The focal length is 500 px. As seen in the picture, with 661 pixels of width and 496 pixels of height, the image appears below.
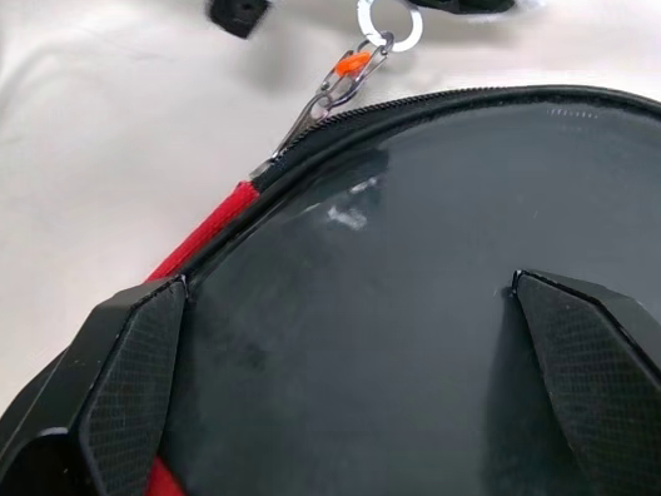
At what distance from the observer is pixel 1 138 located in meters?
0.132

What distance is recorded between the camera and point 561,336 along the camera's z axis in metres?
0.086

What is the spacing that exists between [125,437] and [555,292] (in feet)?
0.242

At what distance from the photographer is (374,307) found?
0.101 meters

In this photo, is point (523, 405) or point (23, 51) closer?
point (523, 405)

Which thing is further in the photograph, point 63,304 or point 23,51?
point 23,51

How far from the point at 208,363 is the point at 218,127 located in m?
0.072

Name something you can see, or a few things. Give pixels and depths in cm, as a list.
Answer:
- small clip (338, 87): 13.8 cm

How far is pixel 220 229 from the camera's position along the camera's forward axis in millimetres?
100

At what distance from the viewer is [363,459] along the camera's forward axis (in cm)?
8.7

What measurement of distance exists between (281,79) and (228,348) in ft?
0.279

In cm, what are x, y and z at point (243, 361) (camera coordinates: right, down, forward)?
(-1.7, 2.2, 9.3)

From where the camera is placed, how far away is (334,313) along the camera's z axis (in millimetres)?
99

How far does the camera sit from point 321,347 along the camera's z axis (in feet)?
0.315

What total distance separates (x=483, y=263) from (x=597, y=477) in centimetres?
4.5

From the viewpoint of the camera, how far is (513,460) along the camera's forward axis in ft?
0.293

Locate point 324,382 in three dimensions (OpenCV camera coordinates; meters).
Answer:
(-0.001, 0.025, 0.093)
